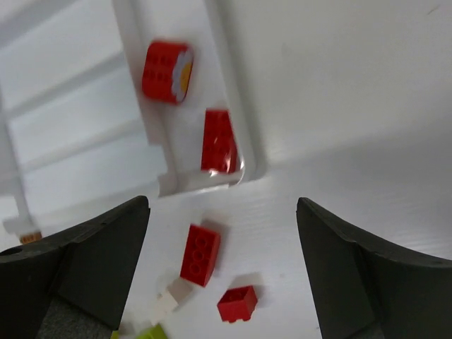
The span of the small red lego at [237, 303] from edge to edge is 4.2cm.
